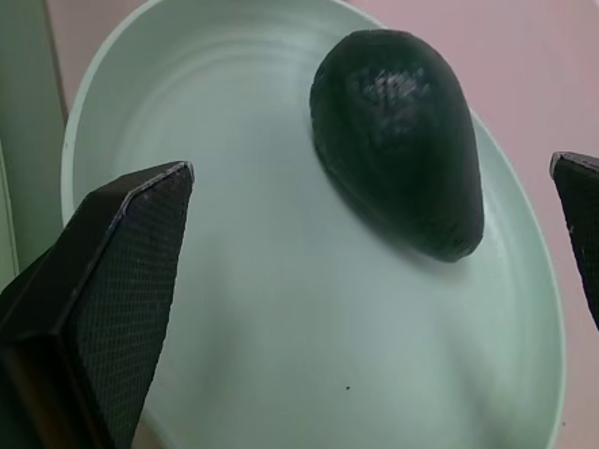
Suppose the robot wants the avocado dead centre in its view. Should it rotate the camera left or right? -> right
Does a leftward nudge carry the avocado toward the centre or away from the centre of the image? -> toward the centre
